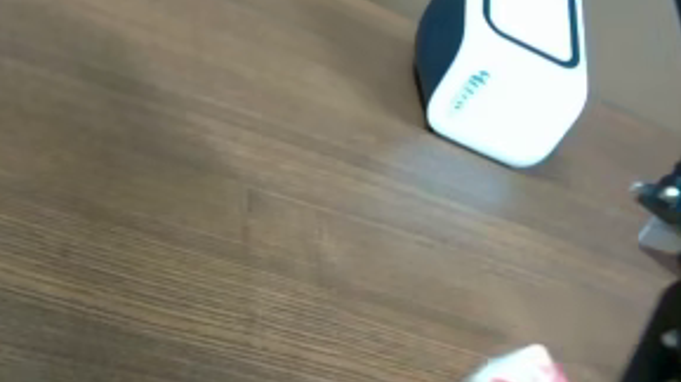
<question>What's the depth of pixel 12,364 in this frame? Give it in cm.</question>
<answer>I'd say 22.1 cm.</answer>
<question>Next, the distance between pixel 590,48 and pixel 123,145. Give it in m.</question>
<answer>0.469 m</answer>
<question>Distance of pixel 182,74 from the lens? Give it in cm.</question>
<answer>That's 40.0 cm.</answer>
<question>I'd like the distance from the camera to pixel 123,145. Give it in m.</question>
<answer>0.330 m.</answer>
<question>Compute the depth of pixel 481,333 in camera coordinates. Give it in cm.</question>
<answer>Close to 36.8 cm.</answer>
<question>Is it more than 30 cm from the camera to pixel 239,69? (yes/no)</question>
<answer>Yes</answer>
